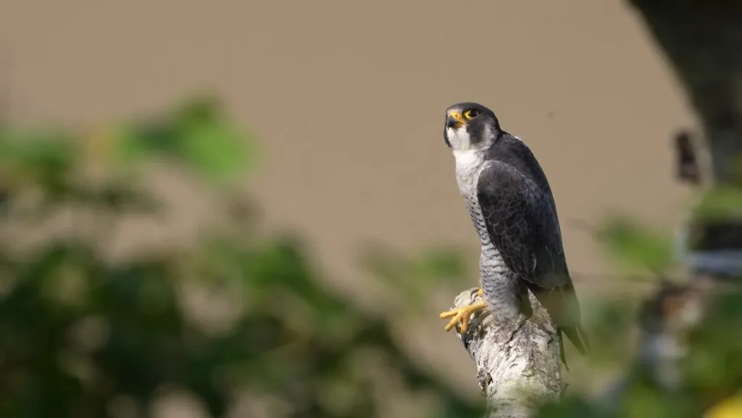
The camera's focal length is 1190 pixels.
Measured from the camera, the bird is 5.5 feet away.
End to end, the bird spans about 1.3 feet.
